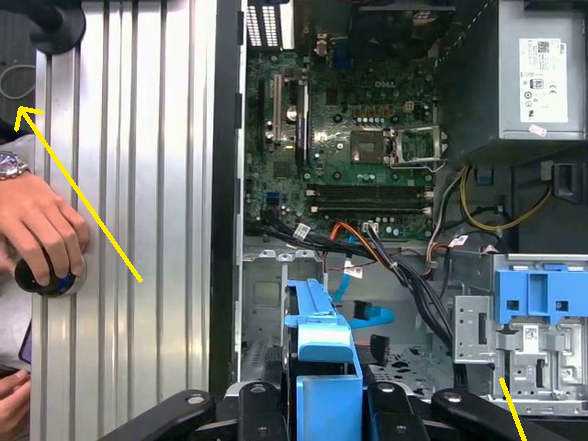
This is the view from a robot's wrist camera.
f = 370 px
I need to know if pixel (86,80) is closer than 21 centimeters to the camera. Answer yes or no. no
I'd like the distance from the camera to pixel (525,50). approximately 33.0 centimeters
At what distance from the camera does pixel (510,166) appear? approximately 46.2 centimeters
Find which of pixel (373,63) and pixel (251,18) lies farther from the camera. pixel (373,63)
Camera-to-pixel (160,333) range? approximately 49.1 centimeters
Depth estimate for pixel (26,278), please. approximately 43.9 centimeters
